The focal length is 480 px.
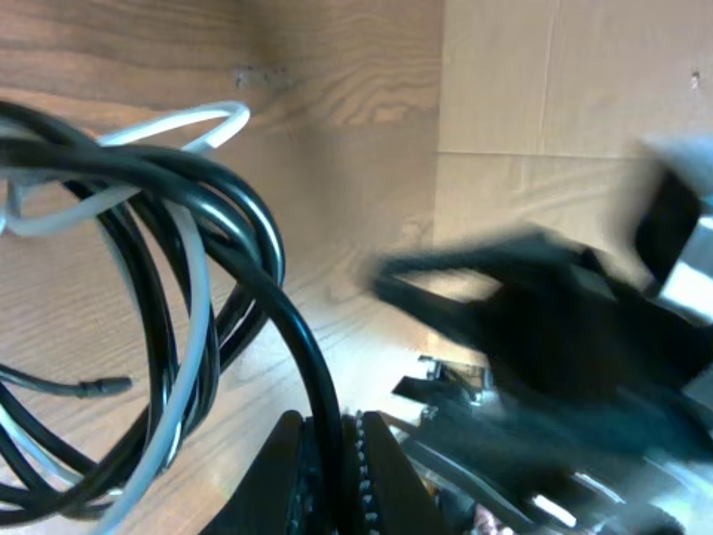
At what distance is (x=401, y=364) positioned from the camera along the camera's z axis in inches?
34.11

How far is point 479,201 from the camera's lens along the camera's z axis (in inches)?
34.10

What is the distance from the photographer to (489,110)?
815mm

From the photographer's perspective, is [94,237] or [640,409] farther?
[94,237]

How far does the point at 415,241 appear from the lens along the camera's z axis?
83.2cm

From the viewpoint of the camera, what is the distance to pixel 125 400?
32.3 cm

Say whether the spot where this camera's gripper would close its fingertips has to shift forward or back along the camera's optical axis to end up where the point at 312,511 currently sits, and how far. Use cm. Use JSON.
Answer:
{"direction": "back", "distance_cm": 1.8}

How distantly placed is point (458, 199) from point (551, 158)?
0.551 ft

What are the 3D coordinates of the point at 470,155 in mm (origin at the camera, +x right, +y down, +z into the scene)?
(197, -195, 849)

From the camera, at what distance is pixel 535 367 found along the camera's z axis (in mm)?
198

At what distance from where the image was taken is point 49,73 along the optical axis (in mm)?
247

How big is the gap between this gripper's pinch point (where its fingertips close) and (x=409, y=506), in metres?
0.037

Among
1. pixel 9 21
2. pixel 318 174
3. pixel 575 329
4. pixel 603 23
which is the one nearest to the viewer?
pixel 575 329

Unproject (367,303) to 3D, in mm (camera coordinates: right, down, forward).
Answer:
(15, 51, 683)

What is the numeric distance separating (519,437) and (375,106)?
532 mm

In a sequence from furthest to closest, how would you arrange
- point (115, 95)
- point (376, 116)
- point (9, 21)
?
point (376, 116) > point (115, 95) > point (9, 21)

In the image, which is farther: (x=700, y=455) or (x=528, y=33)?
(x=528, y=33)

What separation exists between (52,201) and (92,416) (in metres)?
0.140

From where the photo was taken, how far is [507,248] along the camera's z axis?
0.196 metres

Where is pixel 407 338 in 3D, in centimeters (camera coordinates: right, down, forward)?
(9.2, 12.7, 87.9)

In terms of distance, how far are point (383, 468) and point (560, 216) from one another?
82.5cm

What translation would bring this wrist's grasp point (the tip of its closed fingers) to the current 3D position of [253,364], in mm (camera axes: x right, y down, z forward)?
(-93, 59, 360)

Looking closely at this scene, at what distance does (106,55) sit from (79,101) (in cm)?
3.4

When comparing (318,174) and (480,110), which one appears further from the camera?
(480,110)

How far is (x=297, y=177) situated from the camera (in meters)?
0.477

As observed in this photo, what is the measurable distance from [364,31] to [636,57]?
424 millimetres

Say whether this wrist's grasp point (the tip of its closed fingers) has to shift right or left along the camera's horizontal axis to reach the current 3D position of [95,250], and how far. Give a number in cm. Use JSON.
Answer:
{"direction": "left", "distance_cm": 15.4}
